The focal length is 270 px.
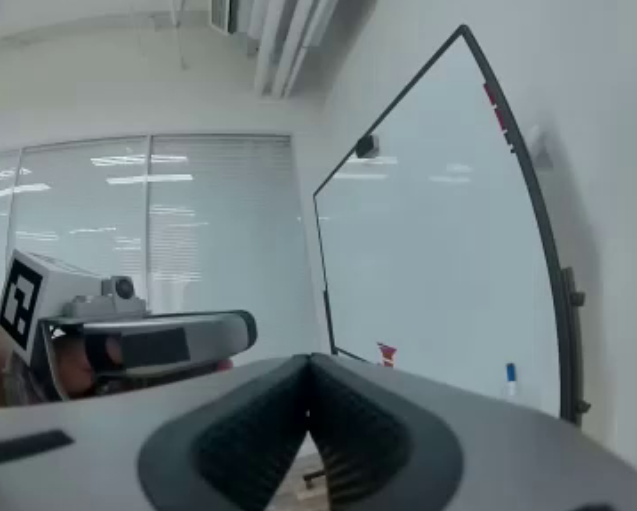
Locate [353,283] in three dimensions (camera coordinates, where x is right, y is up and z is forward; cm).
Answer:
(15.6, -13.0, 121.5)

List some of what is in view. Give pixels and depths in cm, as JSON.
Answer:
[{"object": "whiteboard marker", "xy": [511, 381], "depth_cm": 50.4}]

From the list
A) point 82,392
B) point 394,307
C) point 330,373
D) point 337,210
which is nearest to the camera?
point 330,373

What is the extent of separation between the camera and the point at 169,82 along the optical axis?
175.8 cm

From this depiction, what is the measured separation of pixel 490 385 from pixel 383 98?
1.414 m

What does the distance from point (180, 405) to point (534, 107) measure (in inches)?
39.60

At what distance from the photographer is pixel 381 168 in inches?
35.56

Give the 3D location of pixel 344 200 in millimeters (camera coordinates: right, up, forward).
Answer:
(120, 252, 1213)

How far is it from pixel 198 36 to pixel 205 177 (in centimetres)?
145.3

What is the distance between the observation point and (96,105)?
1.562 meters

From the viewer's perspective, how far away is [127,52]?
1648 mm

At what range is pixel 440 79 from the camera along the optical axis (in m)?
0.580

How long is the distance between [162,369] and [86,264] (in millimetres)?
2021

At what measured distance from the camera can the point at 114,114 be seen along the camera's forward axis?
1.607 m

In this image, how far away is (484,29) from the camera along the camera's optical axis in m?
0.673

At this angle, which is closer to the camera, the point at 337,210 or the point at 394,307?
the point at 394,307

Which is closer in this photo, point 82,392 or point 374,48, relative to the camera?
point 82,392

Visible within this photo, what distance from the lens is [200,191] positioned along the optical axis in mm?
1768
